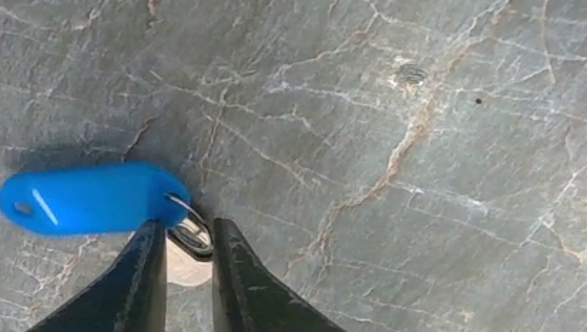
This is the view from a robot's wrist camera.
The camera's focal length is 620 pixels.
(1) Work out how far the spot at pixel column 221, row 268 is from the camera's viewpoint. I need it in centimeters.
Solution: It's roughly 11.1 centimeters from the lens.
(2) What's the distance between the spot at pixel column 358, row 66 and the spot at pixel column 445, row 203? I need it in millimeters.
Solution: That's roughly 41 millimeters.
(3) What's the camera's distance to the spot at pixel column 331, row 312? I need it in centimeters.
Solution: Maybe 17.1 centimeters.
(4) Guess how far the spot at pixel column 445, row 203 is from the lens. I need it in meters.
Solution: The camera is 0.151 meters from the spot at pixel column 445, row 203.
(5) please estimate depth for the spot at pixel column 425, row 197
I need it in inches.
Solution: The spot at pixel column 425, row 197 sits about 5.9 inches away.
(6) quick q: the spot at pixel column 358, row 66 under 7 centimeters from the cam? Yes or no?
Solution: No.
